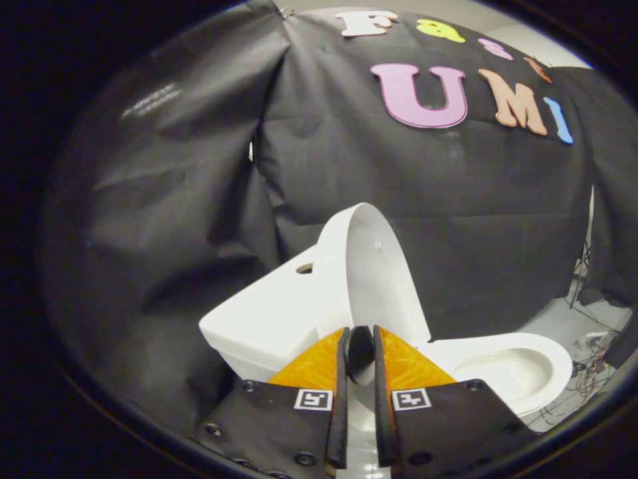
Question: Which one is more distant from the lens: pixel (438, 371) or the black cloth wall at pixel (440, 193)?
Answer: the black cloth wall at pixel (440, 193)

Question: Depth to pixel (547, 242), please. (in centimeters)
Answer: 48.5 centimeters

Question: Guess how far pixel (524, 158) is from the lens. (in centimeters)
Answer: 44.1 centimeters

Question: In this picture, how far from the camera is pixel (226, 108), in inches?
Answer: 15.4 inches

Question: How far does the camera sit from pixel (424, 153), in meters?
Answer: 0.523 meters

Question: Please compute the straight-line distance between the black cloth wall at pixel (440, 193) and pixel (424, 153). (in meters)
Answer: 0.146 meters

